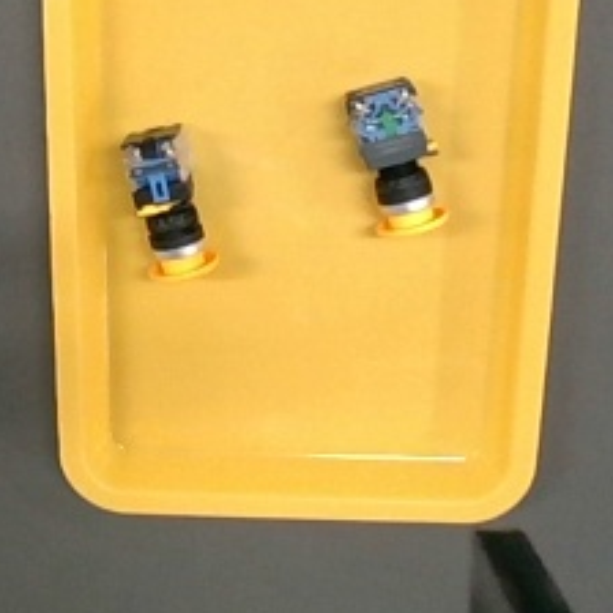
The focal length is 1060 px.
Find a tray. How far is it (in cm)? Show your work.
Location: (351, 370)
Opposite edges: (50, 207), (556, 219)
Size in pixels = sqrt((556 - 50)^2 + (219 - 207)^2) = 506 px
Physical size ≈ 26.3 cm
Depth = focal length * physical size / size in pixels = 1060 * 26.3 / 506 = 55.1 cm
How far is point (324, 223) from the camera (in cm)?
57.8
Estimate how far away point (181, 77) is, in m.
0.562
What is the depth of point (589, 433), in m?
0.603
